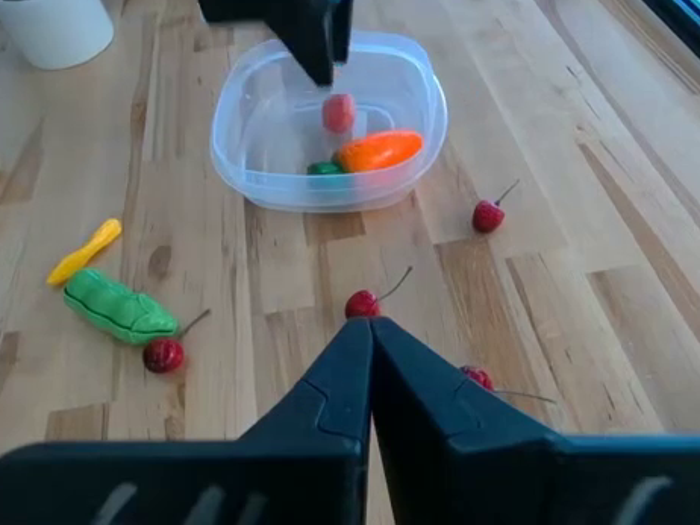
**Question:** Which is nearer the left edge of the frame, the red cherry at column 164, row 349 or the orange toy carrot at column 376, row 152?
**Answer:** the red cherry

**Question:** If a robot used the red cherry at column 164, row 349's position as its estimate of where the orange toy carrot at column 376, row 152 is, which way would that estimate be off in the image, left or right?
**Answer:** left

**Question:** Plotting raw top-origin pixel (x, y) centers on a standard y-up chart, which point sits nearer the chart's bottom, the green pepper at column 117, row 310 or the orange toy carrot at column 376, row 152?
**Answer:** the orange toy carrot

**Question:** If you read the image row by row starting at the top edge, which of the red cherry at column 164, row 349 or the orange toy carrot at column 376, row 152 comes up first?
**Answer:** the orange toy carrot

